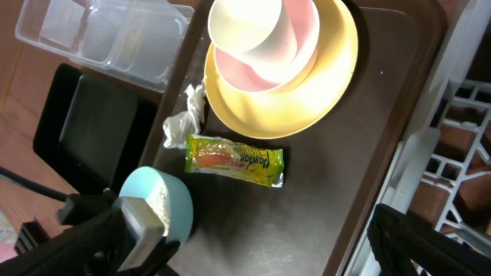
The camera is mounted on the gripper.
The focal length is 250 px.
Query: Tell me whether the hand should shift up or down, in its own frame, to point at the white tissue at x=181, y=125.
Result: down
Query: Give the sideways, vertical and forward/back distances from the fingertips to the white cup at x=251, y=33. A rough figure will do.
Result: right 1 centimeter, then up 6 centimeters, then forward 17 centimeters
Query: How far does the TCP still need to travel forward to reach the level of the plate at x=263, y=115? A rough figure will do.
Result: about 21 centimeters
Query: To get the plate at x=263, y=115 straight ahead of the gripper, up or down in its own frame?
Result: down
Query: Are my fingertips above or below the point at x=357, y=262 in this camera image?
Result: above
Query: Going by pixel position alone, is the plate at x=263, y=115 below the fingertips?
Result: no
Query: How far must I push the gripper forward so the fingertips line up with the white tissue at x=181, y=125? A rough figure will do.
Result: about 23 centimeters
